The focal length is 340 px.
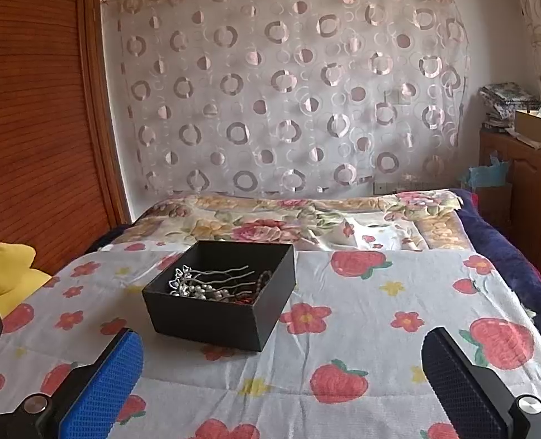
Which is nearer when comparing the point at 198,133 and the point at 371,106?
the point at 371,106

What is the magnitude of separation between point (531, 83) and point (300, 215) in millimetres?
1779

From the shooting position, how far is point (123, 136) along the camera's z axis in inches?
88.25

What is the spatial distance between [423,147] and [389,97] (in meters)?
0.382

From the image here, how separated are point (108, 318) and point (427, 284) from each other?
39.5 cm

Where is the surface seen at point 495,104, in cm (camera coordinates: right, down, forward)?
(136.2, -72.9, 169.3)

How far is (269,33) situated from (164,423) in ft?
6.939

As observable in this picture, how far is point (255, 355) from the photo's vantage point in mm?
308

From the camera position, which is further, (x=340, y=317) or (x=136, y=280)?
(x=136, y=280)

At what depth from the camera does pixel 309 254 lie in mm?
489

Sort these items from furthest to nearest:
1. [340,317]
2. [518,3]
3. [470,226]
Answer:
1. [518,3]
2. [470,226]
3. [340,317]

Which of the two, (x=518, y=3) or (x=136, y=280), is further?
(x=518, y=3)

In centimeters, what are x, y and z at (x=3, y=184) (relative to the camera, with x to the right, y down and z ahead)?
(-80.4, -11.5, 80.1)

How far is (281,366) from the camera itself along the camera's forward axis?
29.0cm

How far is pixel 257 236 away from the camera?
122.9cm

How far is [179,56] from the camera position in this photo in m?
2.006

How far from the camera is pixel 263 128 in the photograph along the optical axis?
212.2 centimetres

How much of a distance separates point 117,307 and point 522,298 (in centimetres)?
90.2

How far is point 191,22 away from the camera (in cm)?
191.7

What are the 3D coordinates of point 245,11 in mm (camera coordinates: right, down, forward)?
(-164, -1294, 1859)

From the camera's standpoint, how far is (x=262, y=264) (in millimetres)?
408

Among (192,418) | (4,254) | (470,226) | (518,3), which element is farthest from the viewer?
(518,3)

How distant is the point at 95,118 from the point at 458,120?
2.030 m
